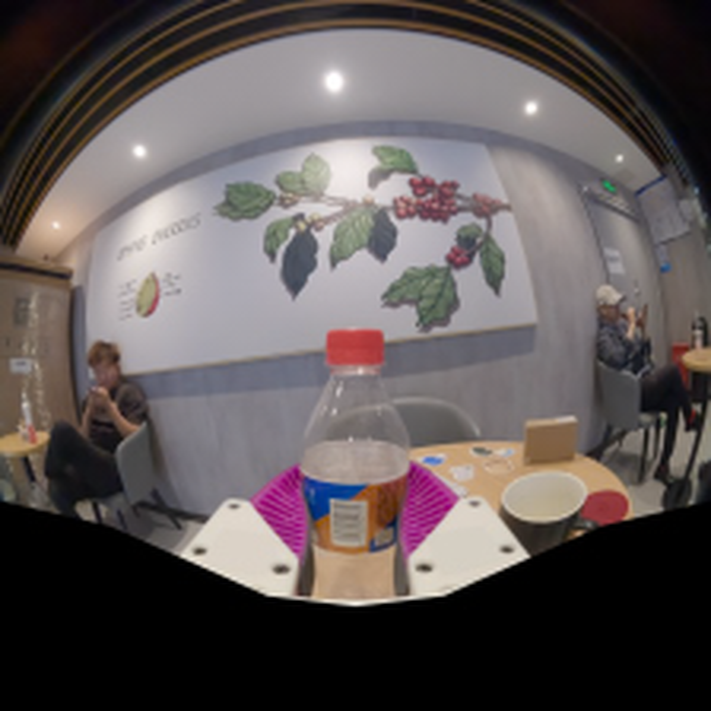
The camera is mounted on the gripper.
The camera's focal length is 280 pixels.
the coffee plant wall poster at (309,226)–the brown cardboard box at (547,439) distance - 1334 millimeters
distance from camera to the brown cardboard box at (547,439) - 380 millimeters
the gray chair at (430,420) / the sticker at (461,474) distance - 710 millimeters
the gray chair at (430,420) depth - 1128 millimeters
